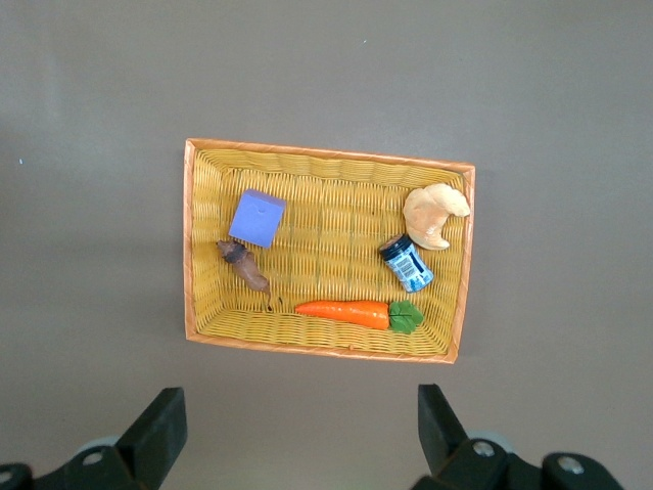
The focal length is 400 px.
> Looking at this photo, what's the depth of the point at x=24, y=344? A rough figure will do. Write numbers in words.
Six hundred twenty-one millimetres
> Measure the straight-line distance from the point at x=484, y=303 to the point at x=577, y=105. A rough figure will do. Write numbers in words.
Three hundred twenty-four millimetres
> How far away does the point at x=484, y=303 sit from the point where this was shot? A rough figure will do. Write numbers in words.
Six hundred fourteen millimetres
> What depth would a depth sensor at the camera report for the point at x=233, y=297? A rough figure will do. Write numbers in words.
Six hundred ten millimetres
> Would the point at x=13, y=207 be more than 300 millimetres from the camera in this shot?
Yes
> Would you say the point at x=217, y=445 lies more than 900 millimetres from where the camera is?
No
